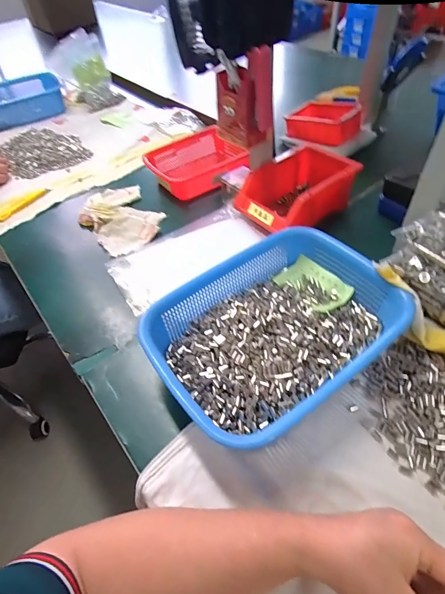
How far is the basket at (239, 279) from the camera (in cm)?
41.8
